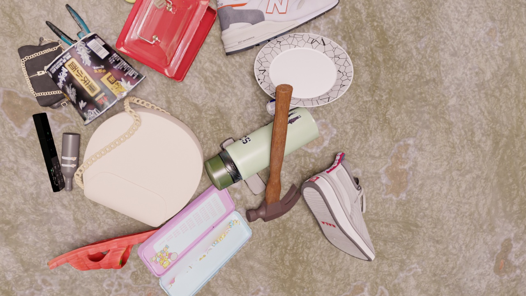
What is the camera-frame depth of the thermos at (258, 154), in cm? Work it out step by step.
Edges: (209, 178), (314, 120)
Real span across the line of sight ≈ 23.9 cm
Span in the image = √((314 − 209)² + (178 − 120)²) = 120 px
Focal length ≈ 380 px
Depth = focal length × real span ÷ span in the image = 380 × 23.9 ÷ 120 = 75.7 cm
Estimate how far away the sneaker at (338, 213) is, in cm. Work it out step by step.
Edges: (322, 171), (370, 261)
Real span across the line of sight ≈ 22.2 cm
Span in the image = √((370 − 322)² + (261 − 171)²) = 102 px
Depth = focal length × real span ÷ span in the image = 380 × 22.2 ÷ 102 = 82.7 cm
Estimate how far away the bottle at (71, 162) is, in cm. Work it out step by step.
Edges: (71, 132), (67, 191)
Real span across the line of sight ≈ 11.3 cm
Span in the image = √((71 − 67)² + (191 − 132)²) = 59 px
Depth = focal length × real span ÷ span in the image = 380 × 11.3 ÷ 59 = 72.8 cm
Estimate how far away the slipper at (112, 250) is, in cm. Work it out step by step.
Edges: (48, 265), (158, 229)
Real span across the line of sight ≈ 22.6 cm
Span in the image = √((158 − 48)² + (265 − 229)²) = 116 px
Depth = focal length × real span ÷ span in the image = 380 × 22.6 ÷ 116 = 74.0 cm
